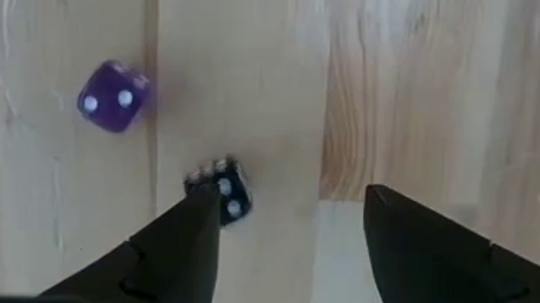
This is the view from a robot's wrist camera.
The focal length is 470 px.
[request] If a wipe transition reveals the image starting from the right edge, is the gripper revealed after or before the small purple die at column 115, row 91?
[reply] before
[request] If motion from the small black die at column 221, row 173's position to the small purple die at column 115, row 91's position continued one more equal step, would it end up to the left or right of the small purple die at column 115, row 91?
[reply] left
